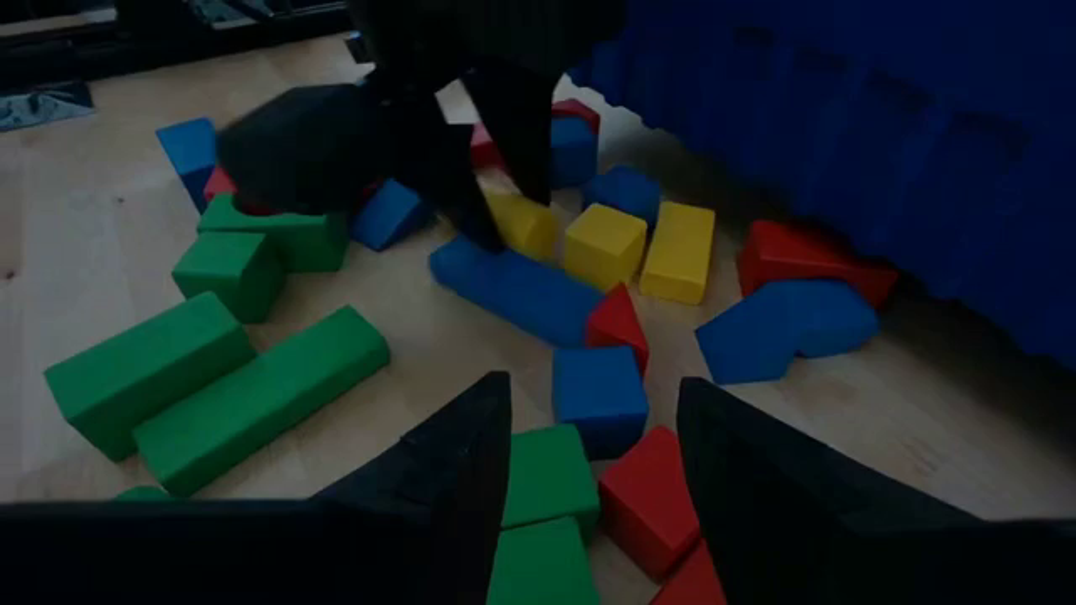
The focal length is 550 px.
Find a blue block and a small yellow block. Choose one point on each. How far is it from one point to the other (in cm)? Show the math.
Blue block: at (599, 395), depth ≈ 18.8 cm
Small yellow block: at (678, 259), depth ≈ 26.2 cm
Gap across the image ≈ 7.0 cm
Depth gap = 26.2 − 18.8 = 7.4 cm
Straight-line distance = √(gap across the image² + depth gap²) = √(7.0² + 7.4²) = 10.2 cm
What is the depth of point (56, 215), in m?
0.303
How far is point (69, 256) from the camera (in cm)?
27.9
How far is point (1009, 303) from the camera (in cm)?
18.9
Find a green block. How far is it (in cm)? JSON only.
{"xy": [128, 377], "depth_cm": 18.9}
